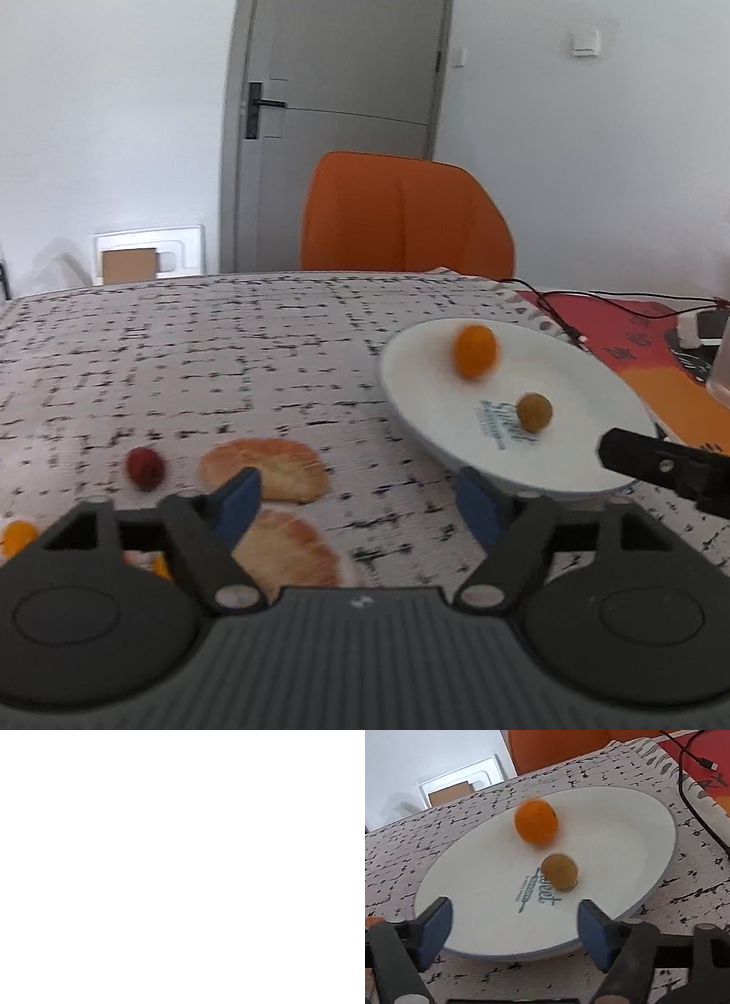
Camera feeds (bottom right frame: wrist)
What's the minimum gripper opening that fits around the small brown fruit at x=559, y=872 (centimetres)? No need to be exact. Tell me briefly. 3 centimetres, roughly.
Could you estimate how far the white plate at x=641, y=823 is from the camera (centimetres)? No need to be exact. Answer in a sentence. The camera is 26 centimetres from the white plate at x=641, y=823.
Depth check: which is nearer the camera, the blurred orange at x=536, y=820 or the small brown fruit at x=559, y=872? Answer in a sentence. That would be the small brown fruit.
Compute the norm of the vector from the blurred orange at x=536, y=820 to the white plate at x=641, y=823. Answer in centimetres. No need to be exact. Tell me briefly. 9 centimetres
